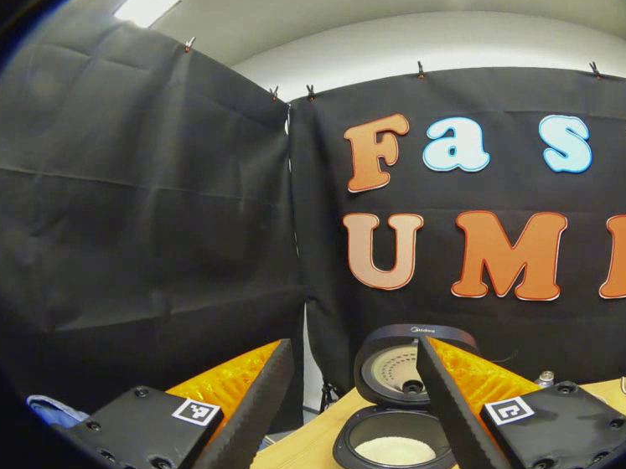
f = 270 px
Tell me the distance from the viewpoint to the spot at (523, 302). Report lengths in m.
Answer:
0.611 m
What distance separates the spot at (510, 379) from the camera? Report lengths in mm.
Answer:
78 mm
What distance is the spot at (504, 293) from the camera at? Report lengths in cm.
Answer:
65.1 cm
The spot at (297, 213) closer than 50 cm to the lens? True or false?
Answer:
False
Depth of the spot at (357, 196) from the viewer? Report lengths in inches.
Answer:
39.6 in
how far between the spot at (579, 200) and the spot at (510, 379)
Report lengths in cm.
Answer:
85.0 cm
